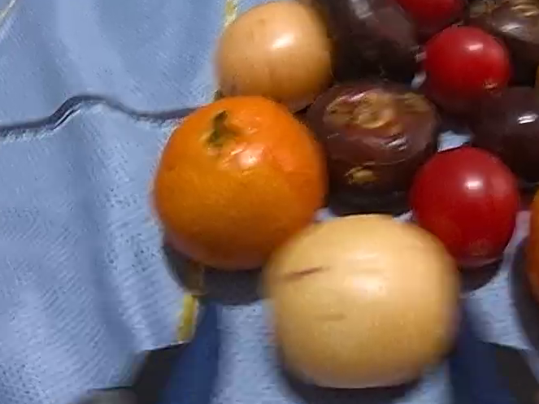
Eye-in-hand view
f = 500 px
Looking at the pale yellow round fruit at pixel x=360, y=292, how wide is it?
[a] 1.6 inches
[b] 2.6 inches
[c] 1.0 inches

[a]

please estimate depth for the pale yellow round fruit at pixel x=360, y=292
[a] 1.8 inches
[b] 8.4 inches
[c] 18.0 inches
[d] 3.9 inches

[d]

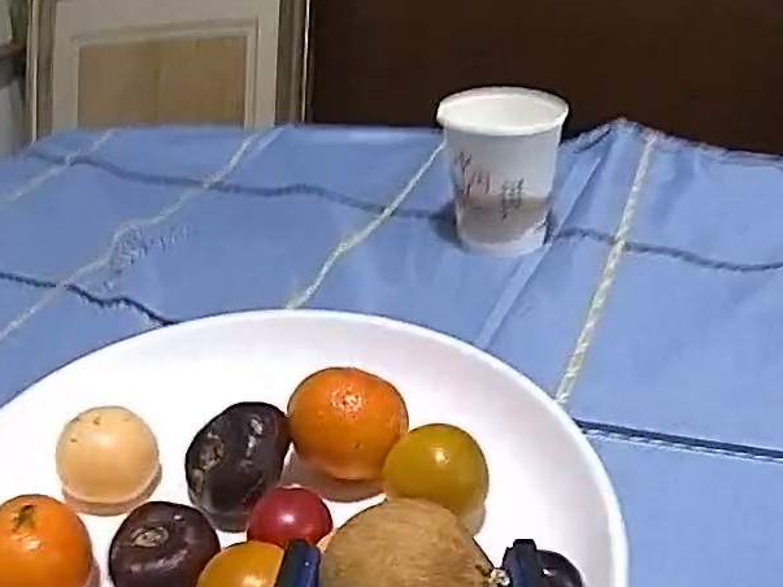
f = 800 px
Looking at the paper cup at pixel x=499, y=130, how wide is it?
[a] 1.1 inches
[b] 2.4 inches
[c] 3.6 inches
[d] 1.6 inches

[b]

please estimate depth for the small round brown fruit at pixel x=160, y=552
[a] 19.6 inches
[b] 38.0 inches
[c] 10.1 inches
[d] 73.8 inches

[c]

